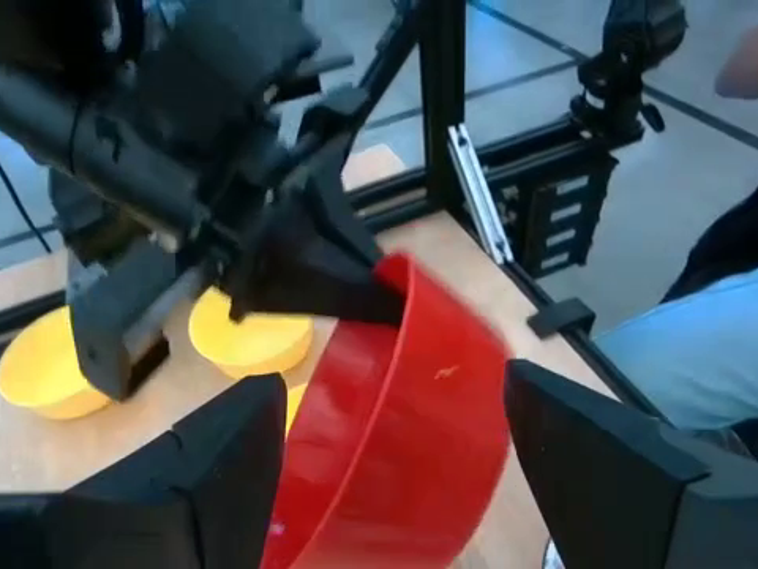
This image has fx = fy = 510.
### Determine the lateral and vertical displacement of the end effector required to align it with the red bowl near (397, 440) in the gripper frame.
0.4 centimetres to the right / 2.8 centimetres down.

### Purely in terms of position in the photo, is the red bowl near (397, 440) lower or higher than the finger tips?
Lower.

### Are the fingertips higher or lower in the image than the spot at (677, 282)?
Lower.

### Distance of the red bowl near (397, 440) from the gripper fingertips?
3.3 centimetres.

